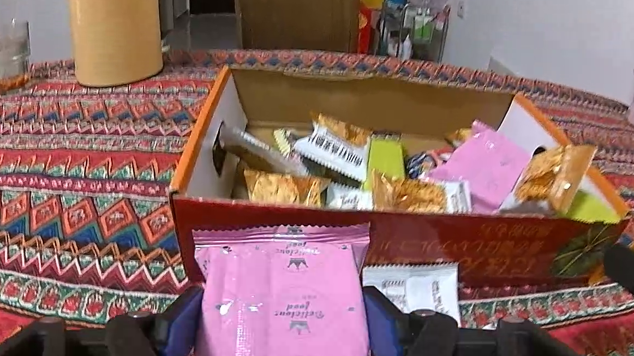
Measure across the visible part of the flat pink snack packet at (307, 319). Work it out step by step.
Actual span ~ 5.4 cm
Edges: (202, 316), (366, 322)
Span in pixels = sqrt((366 - 202)**2 + (322 - 316)**2) = 164 px
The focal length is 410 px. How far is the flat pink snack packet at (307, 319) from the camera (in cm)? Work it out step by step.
Distance = focal length * actual span / span in pixels = 410 * 5.4 / 164 = 13.5 cm
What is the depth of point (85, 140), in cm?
41.1
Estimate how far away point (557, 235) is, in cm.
22.7
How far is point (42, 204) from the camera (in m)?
0.318
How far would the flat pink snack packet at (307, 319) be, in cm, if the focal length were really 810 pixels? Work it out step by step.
Distance = focal length * actual span / span in pixels = 810 * 5.4 / 164 = 26.7 cm
